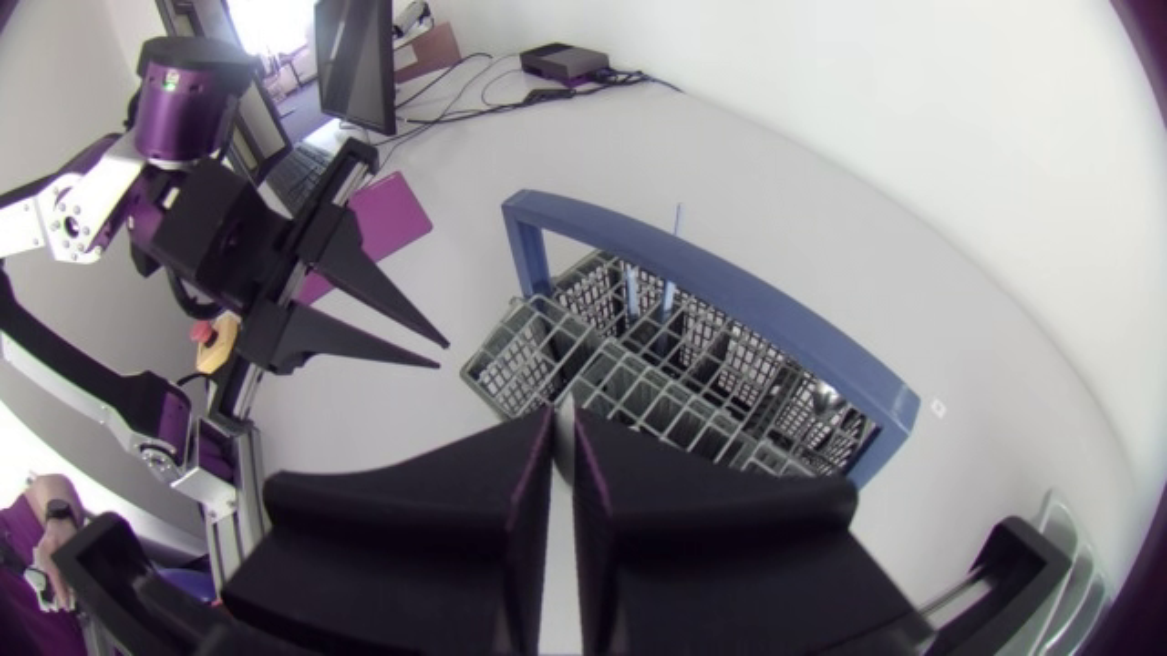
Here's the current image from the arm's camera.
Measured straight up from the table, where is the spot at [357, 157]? It's 10 inches up.
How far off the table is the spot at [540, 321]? It's 5 inches up.
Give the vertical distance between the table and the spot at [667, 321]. Its height is 5 inches.
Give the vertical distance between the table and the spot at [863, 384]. Its height is 9 inches.
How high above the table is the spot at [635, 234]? Its height is 9 inches.
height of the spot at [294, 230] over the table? It's 10 inches up.
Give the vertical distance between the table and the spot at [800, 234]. It's 0 inches up.
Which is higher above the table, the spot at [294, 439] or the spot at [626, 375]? The spot at [626, 375] is higher.
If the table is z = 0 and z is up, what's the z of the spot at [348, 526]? Its height is 11 inches.
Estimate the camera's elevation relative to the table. The camera is at 13 inches.
